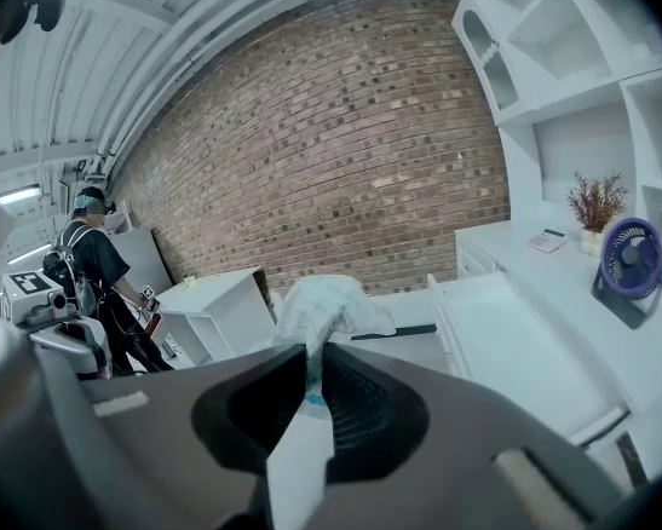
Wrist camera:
please estimate depth for the brick wall at (x=353, y=137)
A rough figure will do. If it isn't there, say "n/a".
Answer:
93cm
Which sits further from the lens, the surface at (x=333, y=157) or the surface at (x=156, y=197)?
Answer:
The surface at (x=156, y=197)
